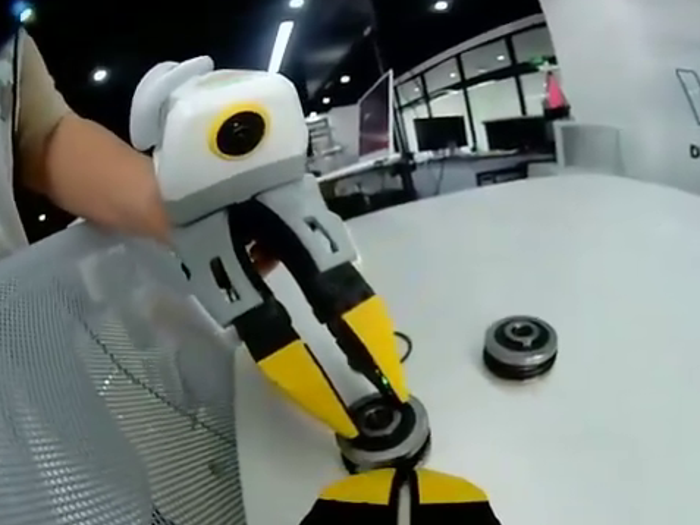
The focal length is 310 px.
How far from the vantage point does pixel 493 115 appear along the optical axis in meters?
3.16

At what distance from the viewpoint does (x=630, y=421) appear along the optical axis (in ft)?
0.28

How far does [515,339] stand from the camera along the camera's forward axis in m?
0.14

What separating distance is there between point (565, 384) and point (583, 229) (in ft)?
1.02

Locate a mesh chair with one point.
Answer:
[87,398]

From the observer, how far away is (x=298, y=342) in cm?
11.9

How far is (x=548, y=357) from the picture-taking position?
0.415 ft

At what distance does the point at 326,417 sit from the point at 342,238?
83 millimetres

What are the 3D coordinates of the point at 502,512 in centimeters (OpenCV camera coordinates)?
(5.3, 9.0, 7.5)

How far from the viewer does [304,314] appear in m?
0.28

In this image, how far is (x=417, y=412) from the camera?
11.7cm

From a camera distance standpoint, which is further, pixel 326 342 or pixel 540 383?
pixel 326 342

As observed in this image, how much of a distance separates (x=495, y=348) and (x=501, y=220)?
1.115 feet

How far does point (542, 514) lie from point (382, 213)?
0.63 meters

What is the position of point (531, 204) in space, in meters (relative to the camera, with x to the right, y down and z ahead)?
(0.331, -0.121, 0.502)

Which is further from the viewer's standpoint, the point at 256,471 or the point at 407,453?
the point at 256,471

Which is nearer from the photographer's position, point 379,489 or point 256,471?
point 379,489

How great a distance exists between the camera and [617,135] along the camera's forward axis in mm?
1111

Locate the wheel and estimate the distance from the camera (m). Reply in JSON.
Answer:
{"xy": [382, 431], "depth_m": 0.110}
